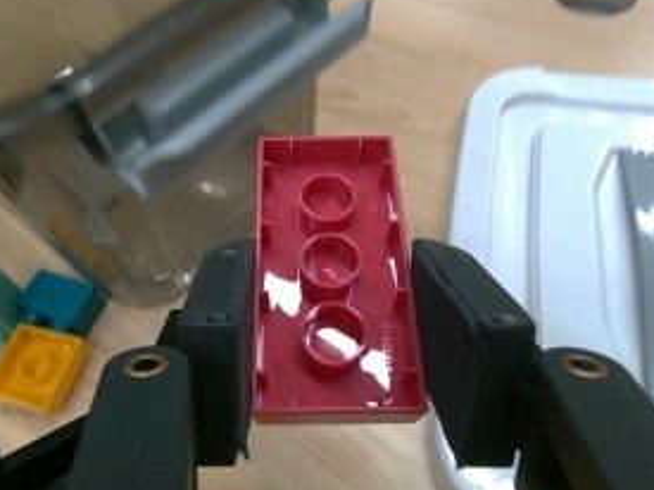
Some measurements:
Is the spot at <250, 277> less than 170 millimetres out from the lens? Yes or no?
Yes
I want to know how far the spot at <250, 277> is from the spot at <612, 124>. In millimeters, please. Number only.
247
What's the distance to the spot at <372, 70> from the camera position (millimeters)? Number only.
318
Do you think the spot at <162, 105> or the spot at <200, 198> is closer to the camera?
spot at <162, 105>
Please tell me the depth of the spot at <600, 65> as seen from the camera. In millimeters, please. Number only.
307
